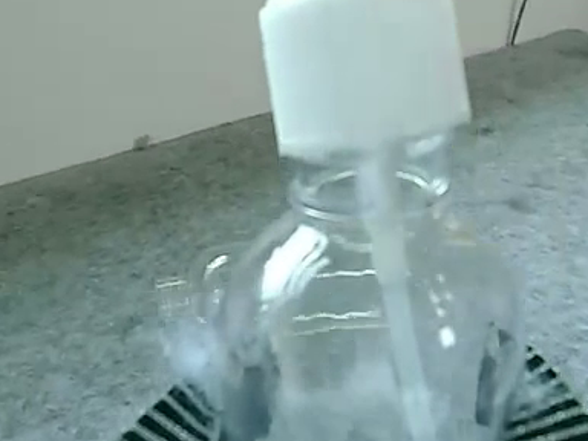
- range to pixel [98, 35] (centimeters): 45.8
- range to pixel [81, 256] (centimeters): 39.1
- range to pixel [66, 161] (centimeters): 48.2
